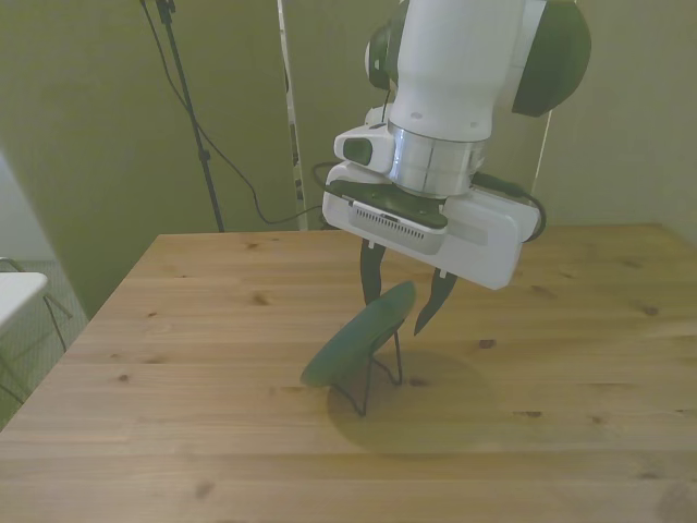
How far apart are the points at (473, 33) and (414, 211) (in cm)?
15.5
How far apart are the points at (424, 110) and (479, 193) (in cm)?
9.0
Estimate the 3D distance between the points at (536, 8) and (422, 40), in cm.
13.8
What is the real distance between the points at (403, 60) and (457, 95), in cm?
5.1
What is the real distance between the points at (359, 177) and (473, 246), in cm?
12.1
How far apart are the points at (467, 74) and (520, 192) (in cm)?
10.5
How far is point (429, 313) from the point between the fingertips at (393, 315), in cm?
5.4
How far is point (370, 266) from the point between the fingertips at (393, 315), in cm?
6.8
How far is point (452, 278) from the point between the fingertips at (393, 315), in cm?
9.9
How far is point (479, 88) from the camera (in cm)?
31.1
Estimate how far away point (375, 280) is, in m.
0.474
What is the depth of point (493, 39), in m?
0.293
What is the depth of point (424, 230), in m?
0.397
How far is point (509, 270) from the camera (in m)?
0.370
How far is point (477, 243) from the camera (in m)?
0.375
